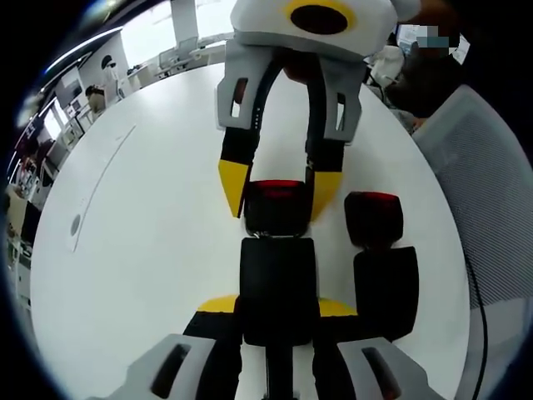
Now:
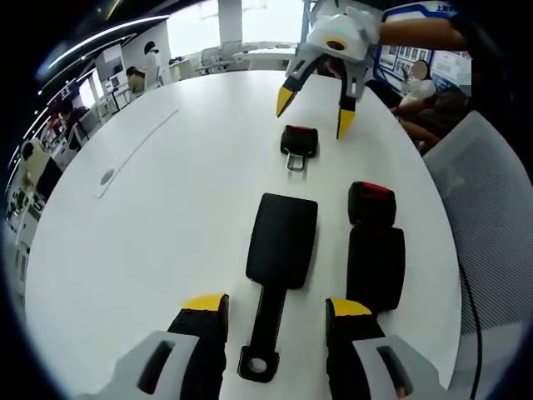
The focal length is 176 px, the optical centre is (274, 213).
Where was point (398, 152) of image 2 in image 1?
[388, 137]
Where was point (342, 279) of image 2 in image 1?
hidden
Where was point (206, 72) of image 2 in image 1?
[166, 74]
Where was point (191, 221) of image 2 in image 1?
[171, 270]
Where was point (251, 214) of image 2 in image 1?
[236, 252]
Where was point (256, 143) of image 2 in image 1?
hidden
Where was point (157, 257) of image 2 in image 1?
[148, 316]
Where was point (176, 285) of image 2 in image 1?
hidden
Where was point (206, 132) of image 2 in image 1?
[168, 149]
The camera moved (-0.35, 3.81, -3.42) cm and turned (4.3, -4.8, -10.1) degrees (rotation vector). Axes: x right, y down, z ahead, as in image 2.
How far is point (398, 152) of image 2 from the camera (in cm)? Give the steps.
Match in image 1: (388, 137)
Lens distortion: too large to triangulate
Depth by eye ≈ 24.8 cm
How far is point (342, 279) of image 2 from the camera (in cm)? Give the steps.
Match in image 1: hidden, so can't triangulate
Depth by eye ≈ 14.3 cm
